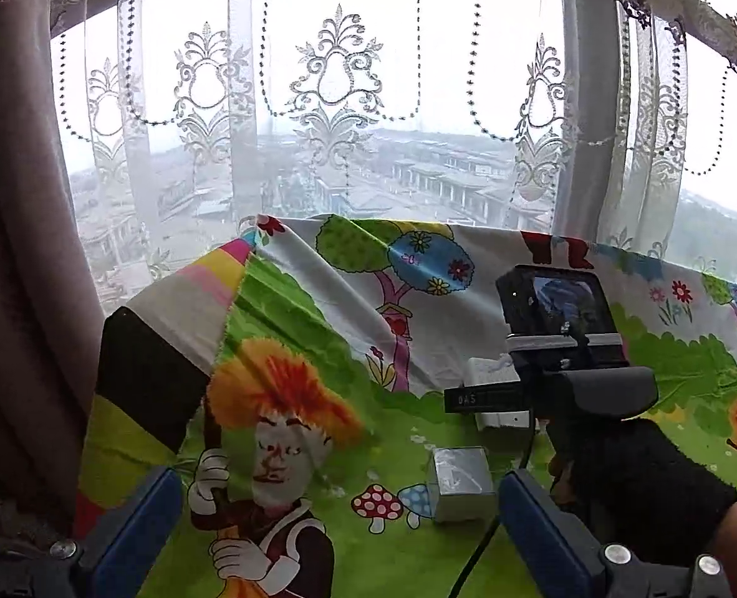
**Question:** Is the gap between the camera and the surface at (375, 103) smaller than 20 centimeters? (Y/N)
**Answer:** N

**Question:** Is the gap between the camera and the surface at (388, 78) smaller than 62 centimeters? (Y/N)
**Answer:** Y

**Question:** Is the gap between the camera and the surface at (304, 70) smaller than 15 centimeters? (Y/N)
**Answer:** N

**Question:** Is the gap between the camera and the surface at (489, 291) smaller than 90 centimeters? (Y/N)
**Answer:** Y

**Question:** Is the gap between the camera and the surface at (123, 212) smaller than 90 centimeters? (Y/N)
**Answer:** Y

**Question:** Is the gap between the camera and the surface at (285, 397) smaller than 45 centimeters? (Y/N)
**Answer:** Y

